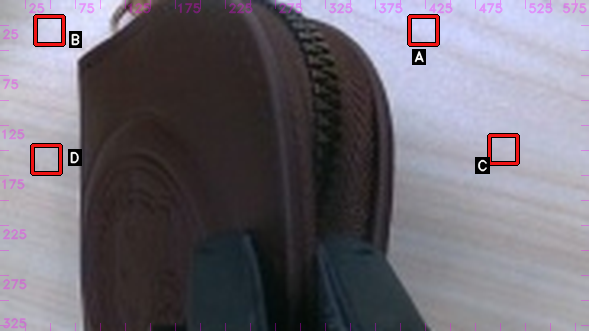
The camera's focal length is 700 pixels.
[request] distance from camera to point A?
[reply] 17.6 cm
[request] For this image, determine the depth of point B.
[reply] 17.4 cm
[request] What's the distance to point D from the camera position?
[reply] 17.6 cm
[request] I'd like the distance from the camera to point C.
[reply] 17.8 cm
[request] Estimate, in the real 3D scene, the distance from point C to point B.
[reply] 11.5 cm
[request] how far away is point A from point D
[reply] 9.8 cm
